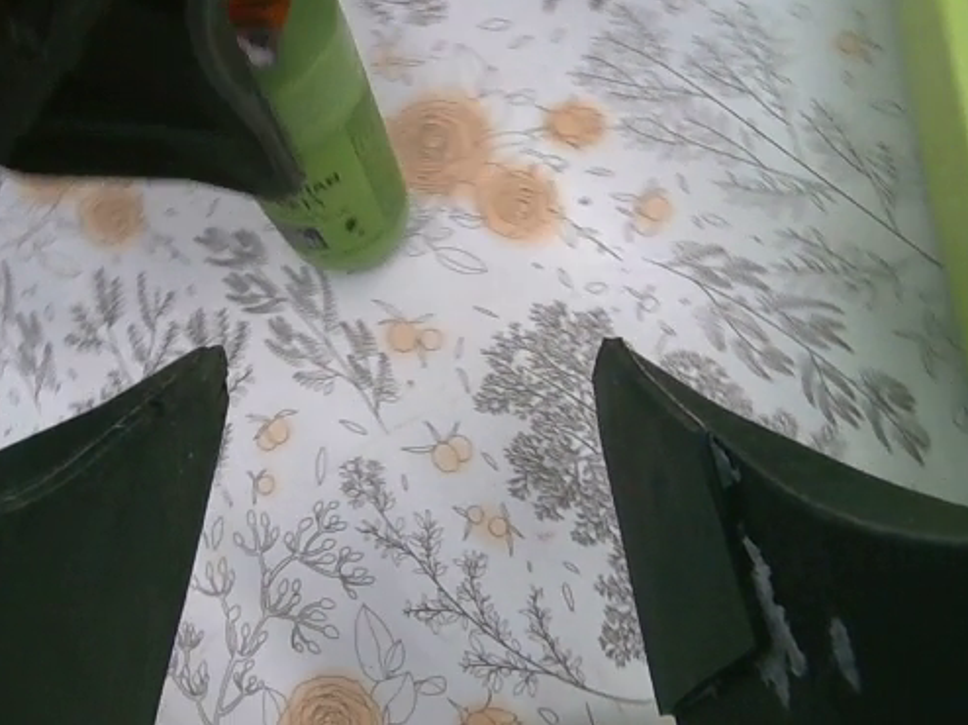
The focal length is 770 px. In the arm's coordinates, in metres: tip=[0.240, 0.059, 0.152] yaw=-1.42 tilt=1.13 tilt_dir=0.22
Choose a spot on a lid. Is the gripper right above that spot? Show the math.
Lid: at (285, 12)
Where the gripper would land: (471, 415)
Gap right in the picture ≈ -0.036 m
Gap up in the picture ≈ 0.094 m
Picture right, in the arm's axes = (cos(yaw), sin(yaw)) = (cos(-1.42), sin(-1.42)) = (0.150, -0.989)
Picture up, in the arm's axes = (-sin(yaw), cos(yaw)) = (0.989, 0.150)
Move = gap right · picture right + gap up · picture up = -0.036 · (0.150, -0.989) + 0.094 · (0.989, 0.150) = (0.088, 0.050) m
Goal = tip + move = (0.240, 0.059) + (0.088, 0.050) = (0.328, 0.109) m
Distance to move = √(0.088² + 0.050²) = 0.101 m
Lined up (within 0.02 m)? 0.101 ≥ 0.02, so no
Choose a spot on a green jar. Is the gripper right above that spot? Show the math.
Green jar: at (345, 220)
Where the gripper would land: (471, 415)
Gap right in the picture ≈ -0.036 m
Gap up in the picture ≈ 0.059 m
Picture right, in the arm's axes = (cos(yaw), sin(yaw)) = (cos(-1.42), sin(-1.42)) = (0.150, -0.989)
Picture up, in the arm's axes = (-sin(yaw), cos(yaw)) = (0.989, 0.150)
Move = gap right · picture right + gap up · picture up = -0.036 · (0.150, -0.989) + 0.059 · (0.989, 0.150) = (0.053, 0.044) m
Goal = tip + move = (0.240, 0.059) + (0.053, 0.044) = (0.293, 0.103) m
Distance to move = √(0.053² + 0.044²) = 0.069 m
Lined up (within 0.02 m)? 0.069 ≥ 0.02, so no
